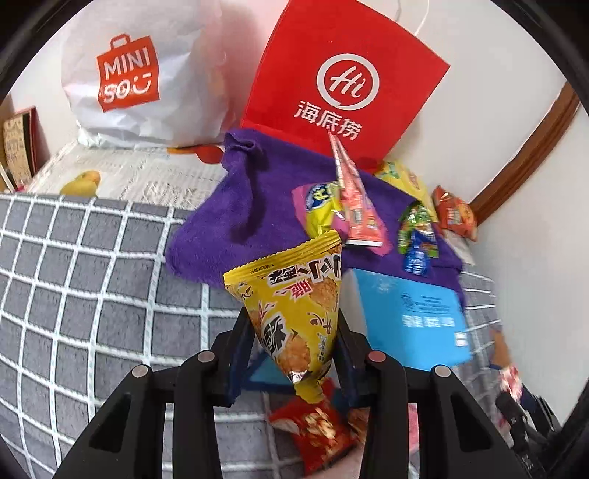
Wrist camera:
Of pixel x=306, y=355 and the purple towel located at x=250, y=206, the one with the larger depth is the purple towel located at x=250, y=206.
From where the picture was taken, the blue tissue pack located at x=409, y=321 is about 15 centimetres away.
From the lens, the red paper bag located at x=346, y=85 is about 22 centimetres away.
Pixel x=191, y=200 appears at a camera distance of 22 centimetres.
